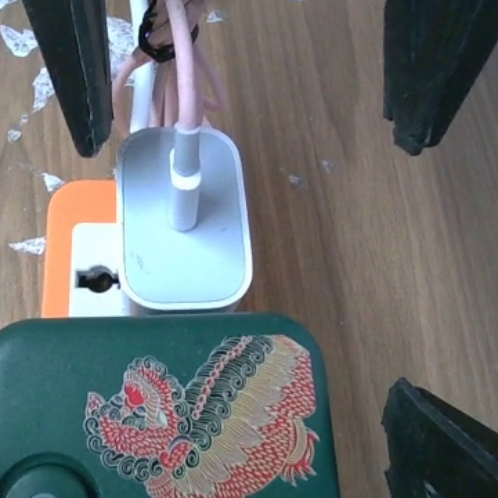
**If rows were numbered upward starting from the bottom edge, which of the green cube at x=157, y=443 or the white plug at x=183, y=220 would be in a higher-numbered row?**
the white plug

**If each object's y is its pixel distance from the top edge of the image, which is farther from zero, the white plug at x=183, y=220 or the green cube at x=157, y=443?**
the green cube

